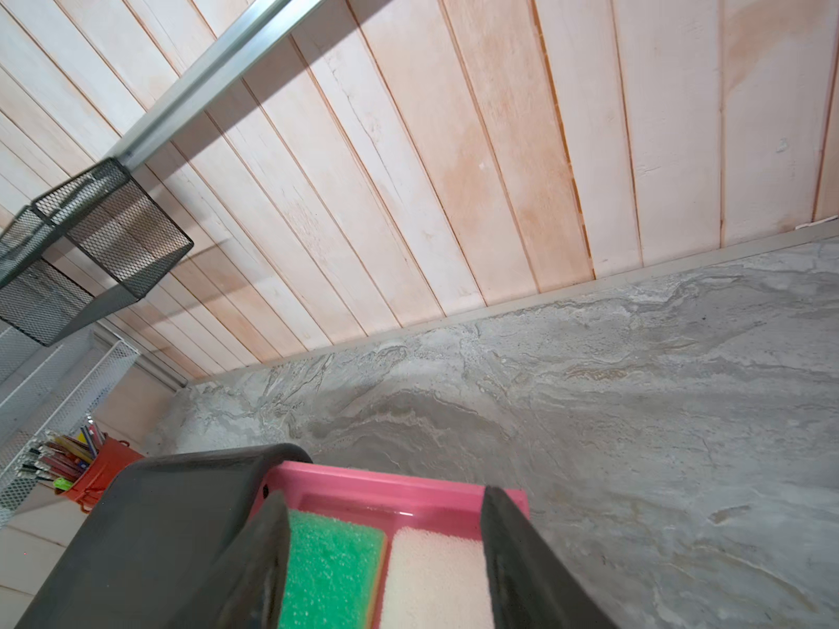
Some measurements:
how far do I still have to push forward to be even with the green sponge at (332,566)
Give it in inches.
2.4in

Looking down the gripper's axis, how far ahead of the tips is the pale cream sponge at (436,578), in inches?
1.9in

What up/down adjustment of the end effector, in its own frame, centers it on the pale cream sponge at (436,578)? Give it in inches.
4.7in down

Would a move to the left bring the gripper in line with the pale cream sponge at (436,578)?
No

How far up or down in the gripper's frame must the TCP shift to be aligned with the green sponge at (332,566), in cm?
13.3cm down

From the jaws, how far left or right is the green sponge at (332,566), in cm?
3.5cm left

